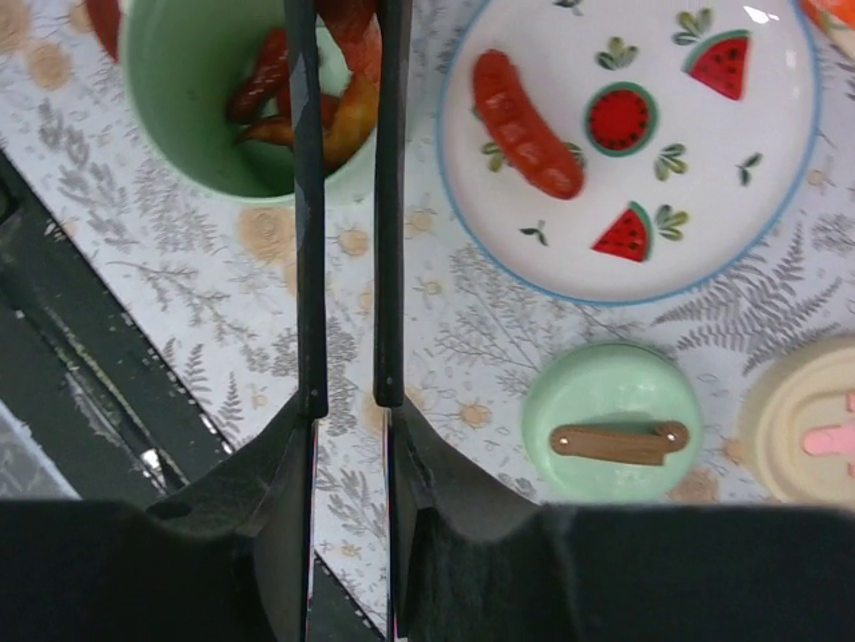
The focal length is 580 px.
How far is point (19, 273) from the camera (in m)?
0.399
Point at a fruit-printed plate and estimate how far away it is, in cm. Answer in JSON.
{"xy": [672, 92], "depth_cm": 32.7}
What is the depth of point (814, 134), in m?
0.312
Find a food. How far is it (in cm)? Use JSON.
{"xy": [535, 150], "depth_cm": 31.6}
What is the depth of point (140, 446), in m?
0.416
